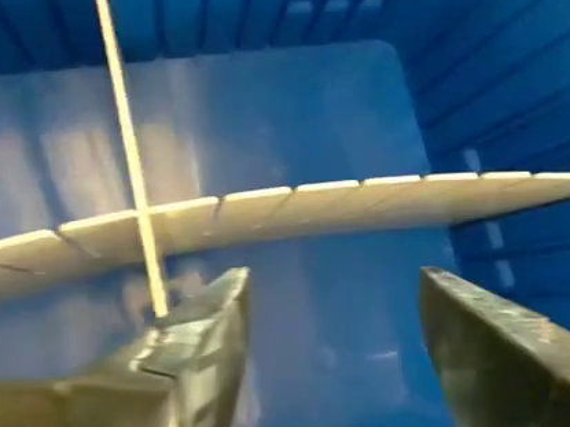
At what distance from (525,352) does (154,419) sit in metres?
0.05

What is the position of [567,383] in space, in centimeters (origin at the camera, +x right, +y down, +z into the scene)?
(3.6, 2.2, 5.5)

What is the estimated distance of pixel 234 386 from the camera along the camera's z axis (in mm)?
91

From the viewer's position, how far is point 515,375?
0.07m

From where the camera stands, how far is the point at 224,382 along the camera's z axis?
3.27 inches

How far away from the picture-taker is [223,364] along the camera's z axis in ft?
0.27

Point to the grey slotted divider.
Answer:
[301, 208]

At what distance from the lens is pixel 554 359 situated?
61 mm

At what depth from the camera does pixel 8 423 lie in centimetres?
3.6

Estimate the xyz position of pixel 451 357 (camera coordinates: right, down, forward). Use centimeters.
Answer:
(3.3, 2.8, 8.7)

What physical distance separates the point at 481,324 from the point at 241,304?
0.05m

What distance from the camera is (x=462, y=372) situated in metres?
0.08

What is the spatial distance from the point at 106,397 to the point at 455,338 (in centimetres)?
6.6

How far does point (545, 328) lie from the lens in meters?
0.07

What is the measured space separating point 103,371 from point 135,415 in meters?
0.01
